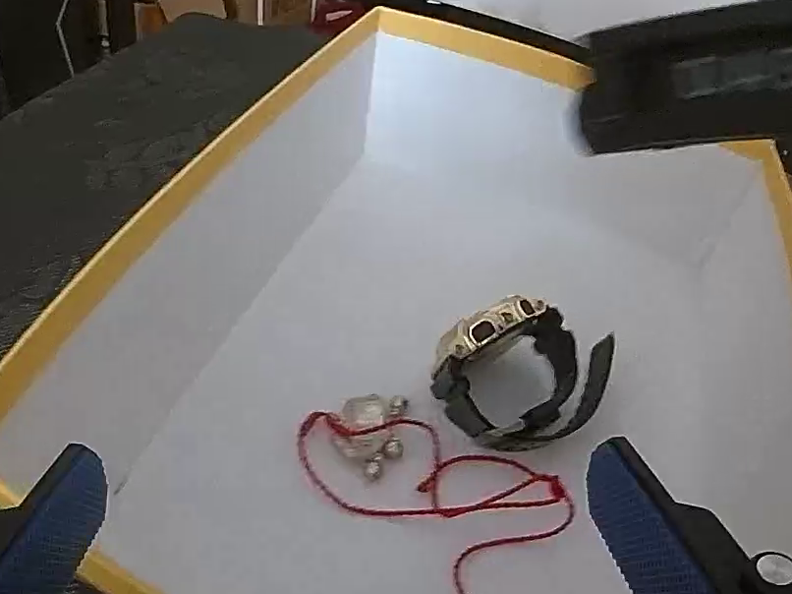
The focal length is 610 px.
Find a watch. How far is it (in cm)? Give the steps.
Position in the image: (482, 336)
Edge pixels: (482, 445), (552, 305)
Span in pixels = sqrt((552 - 482)^2 + (445 - 305)^2) = 157 px
Real span ≈ 6.8 cm
Depth = focal length * real span / span in pixels = 610 * 6.8 / 157 = 26.4 cm
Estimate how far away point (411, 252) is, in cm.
33.3
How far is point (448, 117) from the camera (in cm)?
34.8
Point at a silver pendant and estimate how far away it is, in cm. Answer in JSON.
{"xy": [363, 412], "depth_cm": 25.8}
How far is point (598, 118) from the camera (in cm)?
9.2
